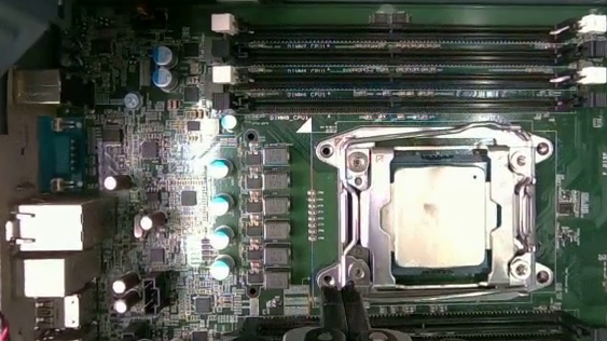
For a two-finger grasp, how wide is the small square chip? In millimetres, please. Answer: 44
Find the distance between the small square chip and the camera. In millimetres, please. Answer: 177
